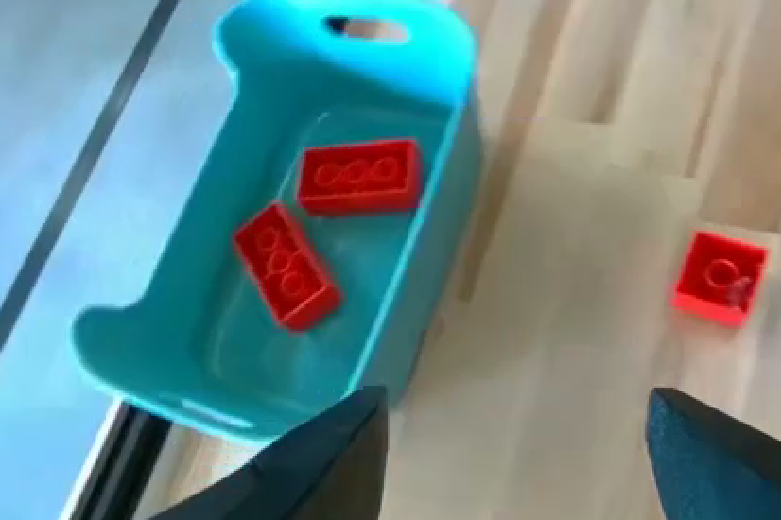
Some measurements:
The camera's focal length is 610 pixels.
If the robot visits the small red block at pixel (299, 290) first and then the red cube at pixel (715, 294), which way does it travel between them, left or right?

Right

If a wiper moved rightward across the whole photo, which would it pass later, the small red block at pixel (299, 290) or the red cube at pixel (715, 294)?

The red cube

